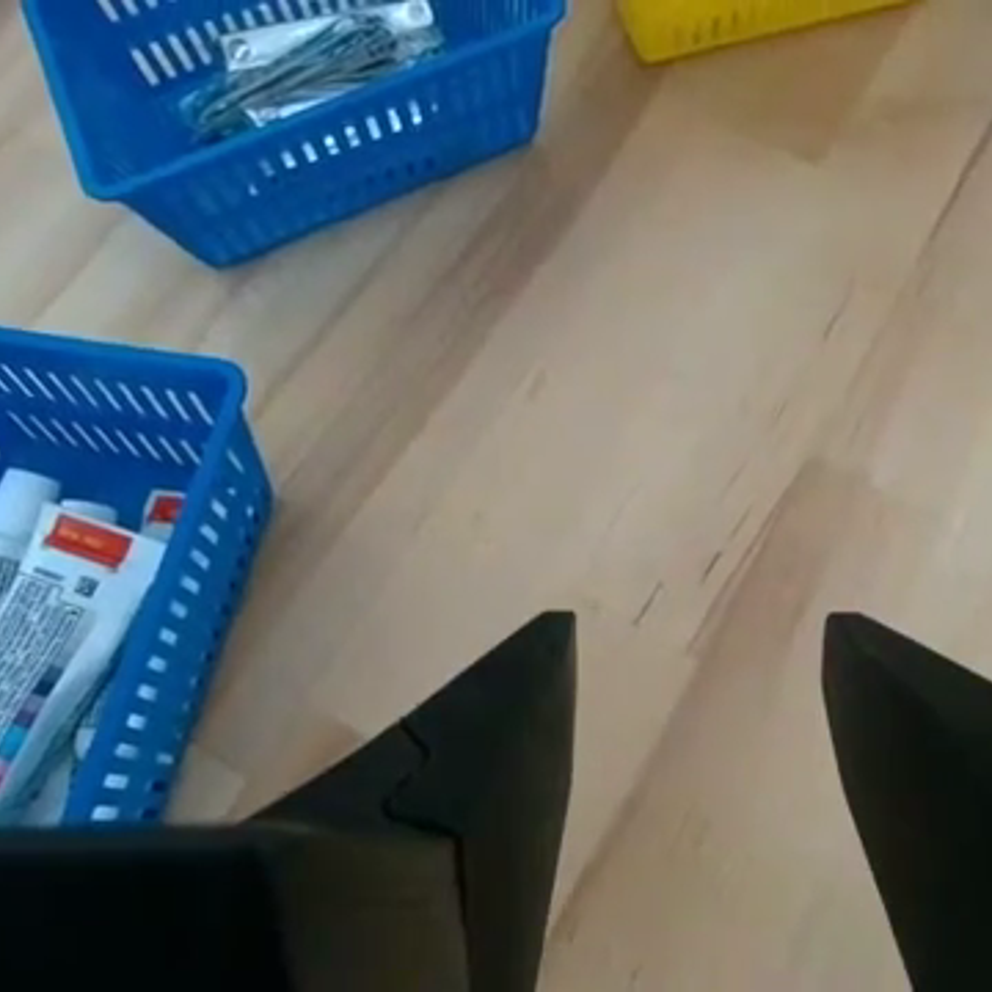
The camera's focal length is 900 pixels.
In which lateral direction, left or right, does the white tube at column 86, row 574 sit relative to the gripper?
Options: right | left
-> left
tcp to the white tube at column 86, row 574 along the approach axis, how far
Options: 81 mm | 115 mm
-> 115 mm
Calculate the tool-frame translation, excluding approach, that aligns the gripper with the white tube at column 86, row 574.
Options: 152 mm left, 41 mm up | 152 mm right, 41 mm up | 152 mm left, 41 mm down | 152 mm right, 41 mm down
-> 152 mm left, 41 mm down
